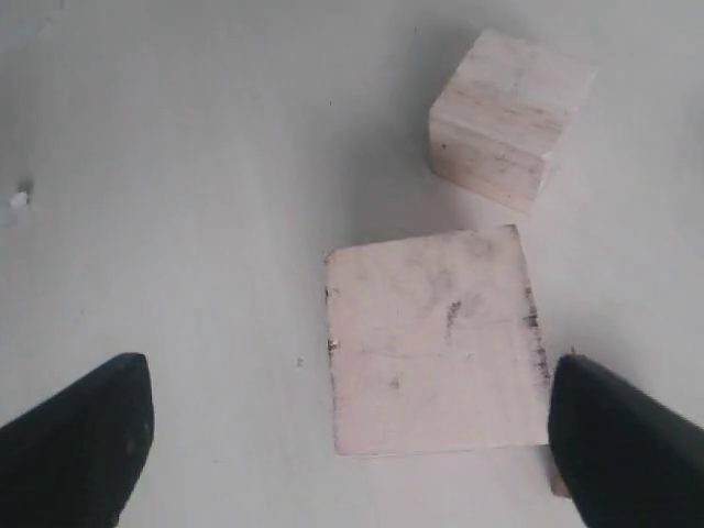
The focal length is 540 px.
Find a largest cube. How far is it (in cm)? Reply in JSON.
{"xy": [438, 363], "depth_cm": 18.9}
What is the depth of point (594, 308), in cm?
27.1
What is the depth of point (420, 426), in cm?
18.3
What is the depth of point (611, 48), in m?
0.328
